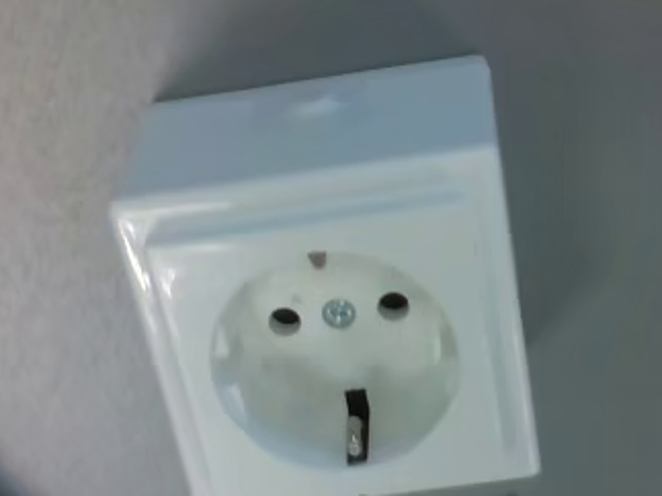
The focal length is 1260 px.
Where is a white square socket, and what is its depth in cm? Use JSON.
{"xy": [314, 240], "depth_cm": 19.1}
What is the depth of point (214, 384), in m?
0.202
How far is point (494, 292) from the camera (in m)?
0.195
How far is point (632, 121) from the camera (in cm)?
23.3
